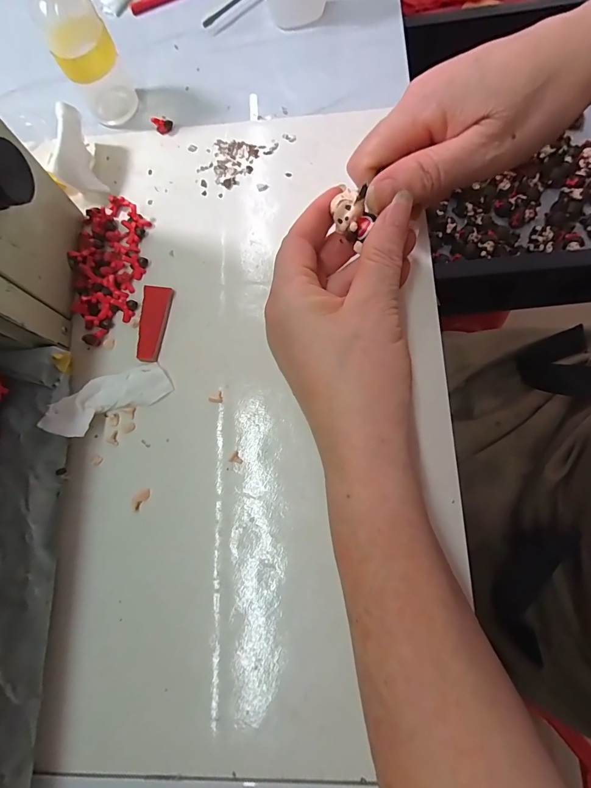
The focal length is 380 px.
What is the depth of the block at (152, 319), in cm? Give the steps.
Edge pixels: (159, 286), (148, 362)
Actual span ≈ 4.9 cm
Span in pixels = √((159 - 148)² + (362 - 286)²) = 77 px
Depth = focal length × actual span / span in pixels = 380 × 4.9 / 77 = 24.2 cm
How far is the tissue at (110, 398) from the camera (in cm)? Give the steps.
Edge pixels: (42, 429), (166, 372)
Actual span ≈ 8.1 cm
Span in pixels = √((166 - 42)² + (429 - 372)²) = 136 px
Depth = focal length × actual span / span in pixels = 380 × 8.1 / 136 = 22.6 cm
